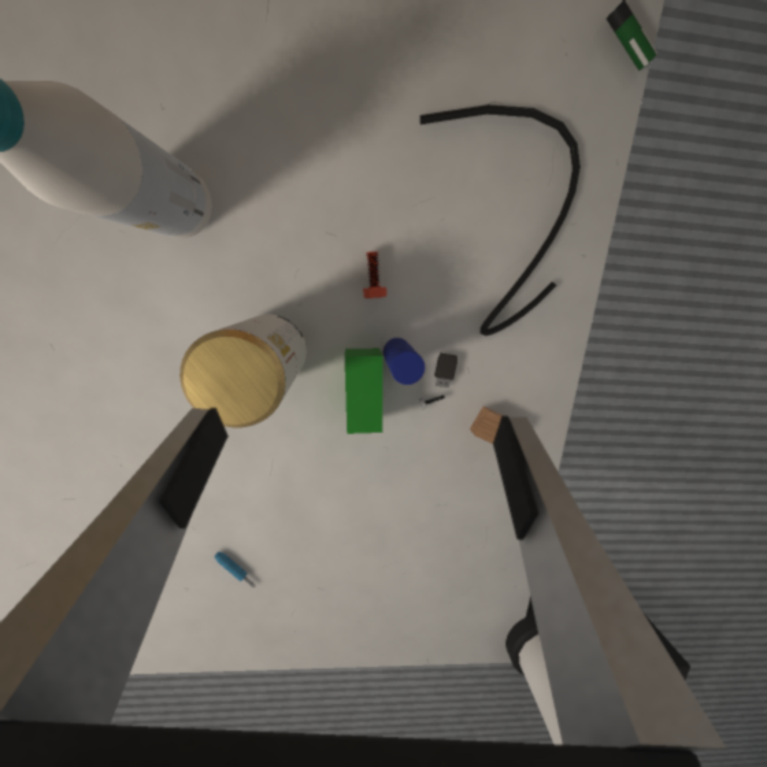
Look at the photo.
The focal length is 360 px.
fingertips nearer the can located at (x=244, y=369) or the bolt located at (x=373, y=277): The can.
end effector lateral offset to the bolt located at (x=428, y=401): Right 4.8 centimeters.
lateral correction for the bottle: Left.
